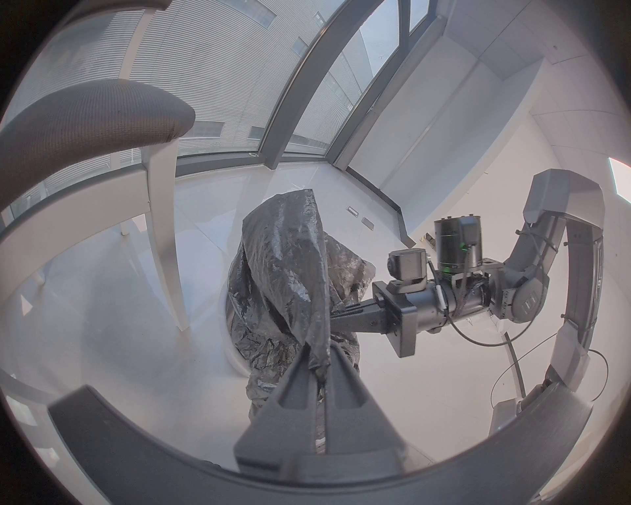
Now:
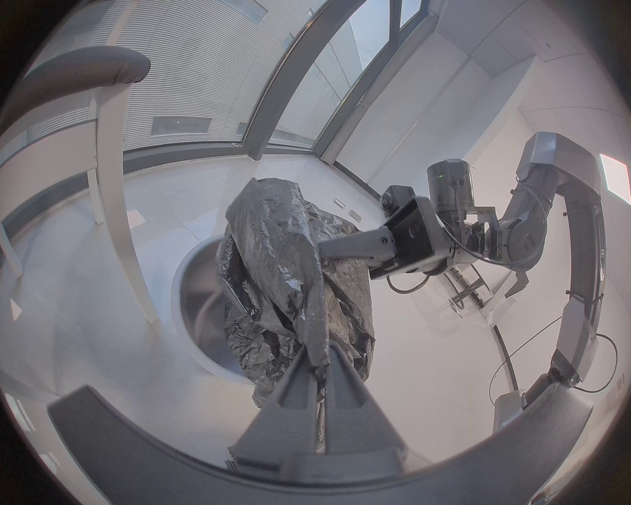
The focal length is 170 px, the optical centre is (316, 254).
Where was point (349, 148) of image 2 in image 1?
[361, 153]
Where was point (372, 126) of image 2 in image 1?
[384, 131]
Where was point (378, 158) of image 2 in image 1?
[390, 163]
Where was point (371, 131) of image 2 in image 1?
[383, 136]
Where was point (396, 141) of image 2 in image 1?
[408, 146]
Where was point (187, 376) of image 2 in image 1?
[216, 378]
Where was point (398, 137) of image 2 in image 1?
[410, 142]
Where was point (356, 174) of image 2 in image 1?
[368, 179]
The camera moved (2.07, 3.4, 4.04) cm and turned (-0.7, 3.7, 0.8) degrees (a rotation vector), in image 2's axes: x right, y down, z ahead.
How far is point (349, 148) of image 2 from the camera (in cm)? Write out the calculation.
Match in image 1: (361, 153)
Lens distortion: too large to triangulate
Estimated depth ≈ 220.4 cm
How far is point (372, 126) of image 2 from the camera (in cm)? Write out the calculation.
Match in image 1: (384, 131)
Lens distortion: too large to triangulate
Estimated depth ≈ 196.4 cm
